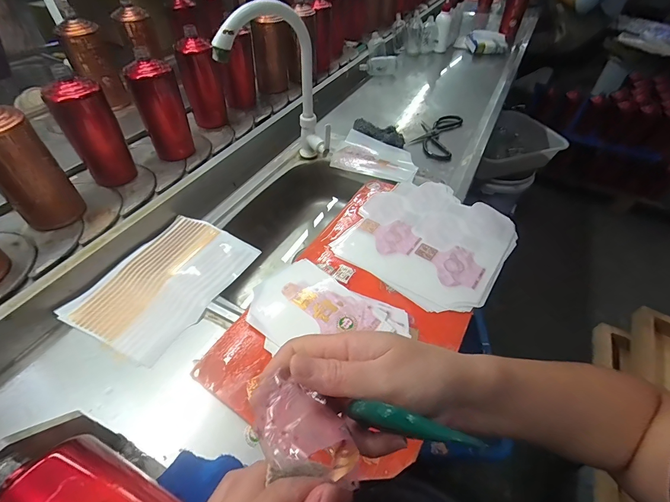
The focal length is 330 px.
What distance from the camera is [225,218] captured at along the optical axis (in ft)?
1.99

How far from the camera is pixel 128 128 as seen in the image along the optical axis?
0.72 metres

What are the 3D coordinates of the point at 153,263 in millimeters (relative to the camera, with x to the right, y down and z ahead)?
(-288, 19, 527)

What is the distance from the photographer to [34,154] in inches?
18.48

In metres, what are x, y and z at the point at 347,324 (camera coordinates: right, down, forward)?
(0.016, 0.099, 0.447)

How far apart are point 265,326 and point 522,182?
3.806ft

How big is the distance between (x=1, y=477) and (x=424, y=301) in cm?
44.9

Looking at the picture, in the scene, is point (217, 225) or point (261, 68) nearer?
point (217, 225)

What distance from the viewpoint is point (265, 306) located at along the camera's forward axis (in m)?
0.47

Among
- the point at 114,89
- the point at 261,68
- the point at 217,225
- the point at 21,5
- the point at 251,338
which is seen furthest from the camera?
the point at 21,5

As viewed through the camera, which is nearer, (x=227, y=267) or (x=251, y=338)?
(x=251, y=338)

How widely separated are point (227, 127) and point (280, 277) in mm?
453

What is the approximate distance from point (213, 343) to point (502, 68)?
3.941 feet

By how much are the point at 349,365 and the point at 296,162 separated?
610mm

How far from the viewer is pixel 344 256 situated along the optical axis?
0.54m

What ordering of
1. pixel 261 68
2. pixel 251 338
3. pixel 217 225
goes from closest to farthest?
1. pixel 251 338
2. pixel 217 225
3. pixel 261 68

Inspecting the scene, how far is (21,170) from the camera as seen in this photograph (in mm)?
464

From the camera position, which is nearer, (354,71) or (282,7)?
(282,7)

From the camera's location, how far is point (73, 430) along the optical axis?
289 mm

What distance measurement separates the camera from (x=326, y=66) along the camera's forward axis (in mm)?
978

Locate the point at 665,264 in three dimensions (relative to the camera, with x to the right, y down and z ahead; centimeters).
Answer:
(106.0, 4.3, 106.4)

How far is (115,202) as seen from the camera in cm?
59.0

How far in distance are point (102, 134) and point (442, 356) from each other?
2.080ft
